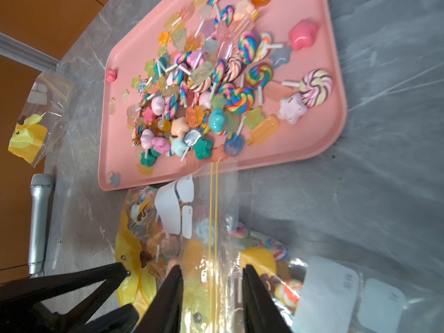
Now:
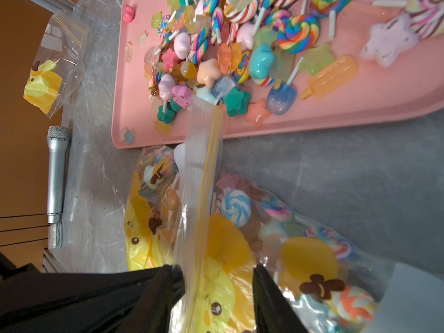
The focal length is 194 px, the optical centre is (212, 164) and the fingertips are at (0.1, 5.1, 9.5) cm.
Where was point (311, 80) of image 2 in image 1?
[251, 132]
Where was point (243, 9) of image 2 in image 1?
[201, 83]
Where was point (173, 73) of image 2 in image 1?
[152, 126]
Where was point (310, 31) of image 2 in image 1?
[247, 99]
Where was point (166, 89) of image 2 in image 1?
[147, 140]
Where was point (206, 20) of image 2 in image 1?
[175, 88]
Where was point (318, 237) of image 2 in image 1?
[264, 246]
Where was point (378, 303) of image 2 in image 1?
[302, 286]
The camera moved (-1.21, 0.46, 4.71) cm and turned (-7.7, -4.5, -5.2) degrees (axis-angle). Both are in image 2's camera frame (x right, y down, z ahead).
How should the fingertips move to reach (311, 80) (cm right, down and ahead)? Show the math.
Same point in image 1: (251, 132)
Lens distortion: small
Corrected for the turn = (251, 132) rotated by (7.7, 4.5, 5.2) degrees = (273, 108)
Disparity in x = 273 − 311 = -38 px
Pixels from centre = 273 − 212 = 61 px
Depth = (focal length × move right − pixels from centre × move ahead) ÷ disparity = (194 × (-1.21) − 61 × 4.71) ÷ (-38) = (-234.74 − 287.31) ÷ (-38) = -522.05 ÷ (-38) = 13.7 cm
Right of the camera ≈ 7.0 cm
Down from the camera ≈ -5.5 cm
Offset = (right, down, depth) − fingertips = (7.0, -5.5, 13.7) − (0.1, 5.1, 9.5) = (6.9, -10.6, 4.2) cm
Between the fingers? no
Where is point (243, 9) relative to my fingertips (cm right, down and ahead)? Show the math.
Same point in image 1: (201, 83)
Lens distortion: small
Corrected for the turn = (201, 83) rotated by (7.7, 4.5, 5.2) degrees = (225, 50)
Disparity in y = 50 − 9 = 41 px
Pixels from centre = 50 − 164 = -114 px
Depth = (focal length × move down − pixels from centre × move ahead) ÷ disparity = (194 × 0.46 − (-114) × 4.71) ÷ 41 = (89.24 − (-536.94)) ÷ 41 = 626.18 ÷ 41 = 15.3 cm
Right of the camera ≈ 2.5 cm
Down from the camera ≈ -11.4 cm
Offset = (right, down, depth) − fingertips = (2.5, -11.4, 15.3) − (0.1, 5.1, 9.5) = (2.4, -16.5, 5.8) cm
Between the fingers? no
